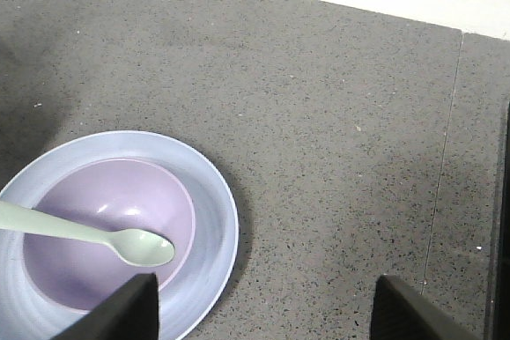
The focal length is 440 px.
1. If you read the photo like a line of English text, does the lavender bowl at pixel (114,194) come after or before the middle?
before
2. If the mint-green spoon at pixel (138,247) were moved to the opposite side of the gripper, would it then be to the left of the gripper from the camera's view?
no
